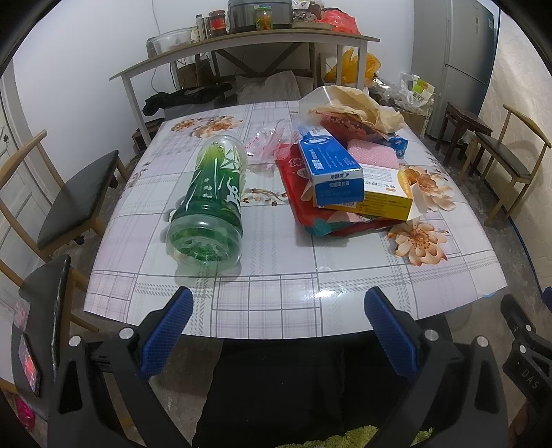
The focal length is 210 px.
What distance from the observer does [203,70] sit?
1.286 m

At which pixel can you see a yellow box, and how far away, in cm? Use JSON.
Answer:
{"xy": [383, 196], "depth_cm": 20.5}

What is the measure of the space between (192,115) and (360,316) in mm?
677

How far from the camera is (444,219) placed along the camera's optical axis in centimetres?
23.2

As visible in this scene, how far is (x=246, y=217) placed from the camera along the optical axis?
0.253m

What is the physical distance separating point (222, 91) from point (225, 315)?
1219mm

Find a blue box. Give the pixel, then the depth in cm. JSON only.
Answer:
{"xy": [329, 168], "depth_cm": 17.7}

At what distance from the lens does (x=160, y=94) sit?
0.854 m

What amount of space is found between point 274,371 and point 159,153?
460mm

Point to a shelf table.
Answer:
[253,38]

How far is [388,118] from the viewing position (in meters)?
0.301

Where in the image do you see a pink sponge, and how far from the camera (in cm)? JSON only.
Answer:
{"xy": [371, 156], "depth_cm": 27.0}

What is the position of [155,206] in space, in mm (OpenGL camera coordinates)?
(-181, 39, -280)

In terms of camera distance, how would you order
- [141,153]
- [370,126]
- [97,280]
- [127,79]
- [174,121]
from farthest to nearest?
[141,153], [127,79], [174,121], [370,126], [97,280]

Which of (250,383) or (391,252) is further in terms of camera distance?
(391,252)

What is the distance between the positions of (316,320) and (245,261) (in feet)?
0.301

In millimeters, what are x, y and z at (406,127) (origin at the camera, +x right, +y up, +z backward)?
(346, 277, -432)

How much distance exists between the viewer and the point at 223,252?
182 mm

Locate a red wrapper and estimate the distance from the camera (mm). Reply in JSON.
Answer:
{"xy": [303, 203], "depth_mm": 254}

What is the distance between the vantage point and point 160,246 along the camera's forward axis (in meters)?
0.233

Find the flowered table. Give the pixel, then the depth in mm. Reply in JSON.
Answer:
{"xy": [276, 276], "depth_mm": 201}

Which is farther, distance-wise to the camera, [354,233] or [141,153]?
[141,153]

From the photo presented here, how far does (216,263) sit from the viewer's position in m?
0.214
